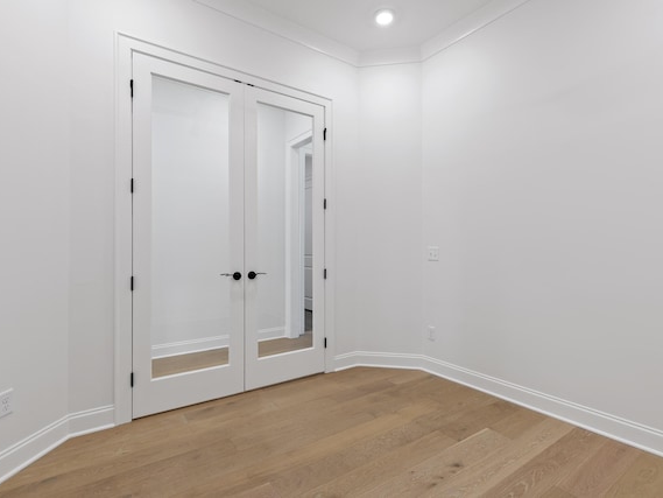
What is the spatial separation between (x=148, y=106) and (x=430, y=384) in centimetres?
308

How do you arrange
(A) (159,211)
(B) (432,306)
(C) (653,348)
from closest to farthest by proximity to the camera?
1. (C) (653,348)
2. (A) (159,211)
3. (B) (432,306)

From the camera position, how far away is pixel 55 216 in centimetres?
217

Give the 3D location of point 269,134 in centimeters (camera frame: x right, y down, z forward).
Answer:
(-53, -98, 307)

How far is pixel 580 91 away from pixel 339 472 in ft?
9.11

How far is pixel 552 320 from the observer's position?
2.51 metres

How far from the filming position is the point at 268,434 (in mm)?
2256

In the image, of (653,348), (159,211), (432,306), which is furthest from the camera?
(432,306)

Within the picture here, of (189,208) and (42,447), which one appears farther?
(189,208)

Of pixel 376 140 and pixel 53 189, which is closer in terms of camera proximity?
pixel 53 189

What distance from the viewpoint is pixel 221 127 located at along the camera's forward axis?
2.83 meters

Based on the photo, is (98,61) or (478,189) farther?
(478,189)

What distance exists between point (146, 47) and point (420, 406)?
3.20 meters

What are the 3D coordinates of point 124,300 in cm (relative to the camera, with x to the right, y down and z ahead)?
(-138, 34, 241)

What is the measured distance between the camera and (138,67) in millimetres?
2464

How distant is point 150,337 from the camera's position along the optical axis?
8.28 feet

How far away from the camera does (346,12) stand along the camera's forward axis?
2972mm

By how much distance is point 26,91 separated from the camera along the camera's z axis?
2.00 metres

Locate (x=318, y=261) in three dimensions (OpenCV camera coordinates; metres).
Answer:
(-0.12, 0.12, 3.34)

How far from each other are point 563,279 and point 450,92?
188 cm

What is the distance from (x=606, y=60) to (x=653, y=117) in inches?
19.1

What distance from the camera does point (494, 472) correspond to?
1857 millimetres

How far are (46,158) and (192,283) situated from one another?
3.87ft
